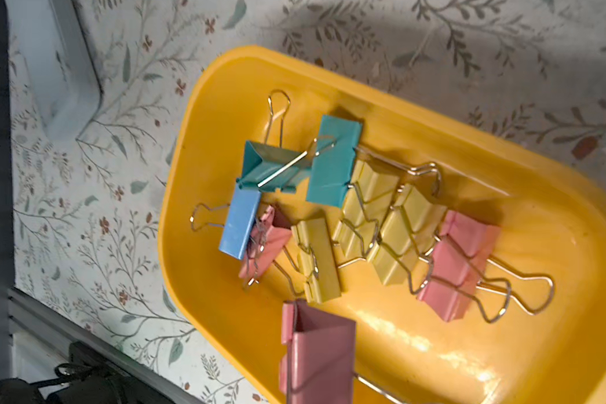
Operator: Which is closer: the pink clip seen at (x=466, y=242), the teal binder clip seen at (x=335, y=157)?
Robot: The pink clip.
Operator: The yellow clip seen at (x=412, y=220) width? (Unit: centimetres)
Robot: Around 2.7 cm.
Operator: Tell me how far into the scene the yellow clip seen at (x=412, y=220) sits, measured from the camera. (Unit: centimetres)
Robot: Around 21.2 cm.
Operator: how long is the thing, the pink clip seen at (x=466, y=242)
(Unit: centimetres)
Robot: Around 5.0 cm.
